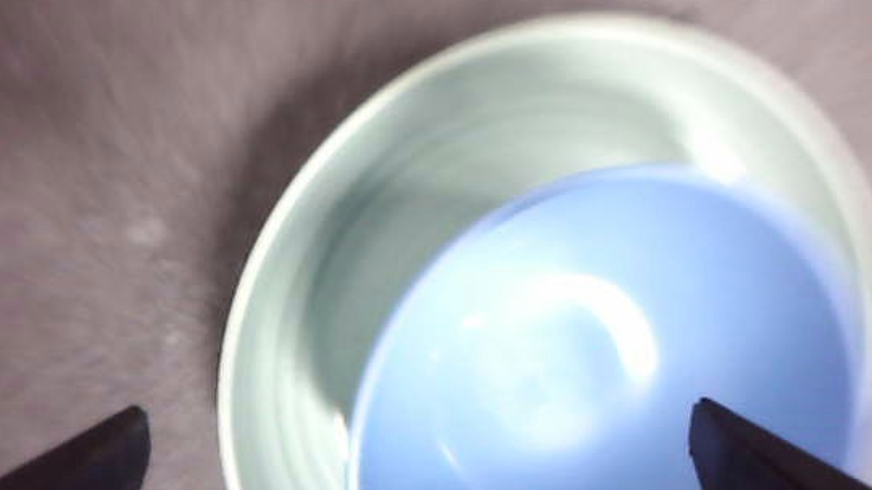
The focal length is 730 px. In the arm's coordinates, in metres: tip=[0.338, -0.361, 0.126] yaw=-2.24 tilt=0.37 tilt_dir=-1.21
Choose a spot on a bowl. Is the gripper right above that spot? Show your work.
Bowl: at (605, 410)
Where the gripper would land: (367, 338)
Gap right in the picture ≈ 0.077 m
Gap up in the picture ≈ -0.027 m
Picture right, in the arm's axes = (cos(yaw), sin(yaw)) = (cos(-2.24), sin(-2.24)) = (-0.620, -0.784)
Picture up, in the arm's axes = (-sin(yaw), cos(yaw)) = (0.784, -0.620)
Move = gap right · picture right + gap up · picture up = 0.077 · (-0.620, -0.784) + (-0.027) · (0.784, -0.620) = (-0.069, -0.044) m
Target = tip + move = (0.338, -0.361) + (-0.069, -0.044) = (0.269, -0.405) m
Distance to move = √((-0.069)² + (-0.044)²) = 0.082 m
Lined up (within 0.02 m)? 0.082 ≥ 0.02, so no
